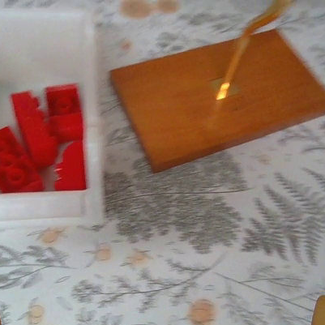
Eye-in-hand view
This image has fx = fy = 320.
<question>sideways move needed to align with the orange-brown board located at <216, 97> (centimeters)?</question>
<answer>6.5 centimeters to the right to line up with the orange-brown board located at <216, 97>.</answer>
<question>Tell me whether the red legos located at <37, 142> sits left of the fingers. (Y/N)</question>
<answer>Y</answer>
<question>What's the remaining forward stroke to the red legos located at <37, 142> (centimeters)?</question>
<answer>About 19.7 centimeters along the axis.</answer>
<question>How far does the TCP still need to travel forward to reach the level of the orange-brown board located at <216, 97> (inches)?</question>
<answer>The orange-brown board located at <216, 97>: 10.3 inches.</answer>
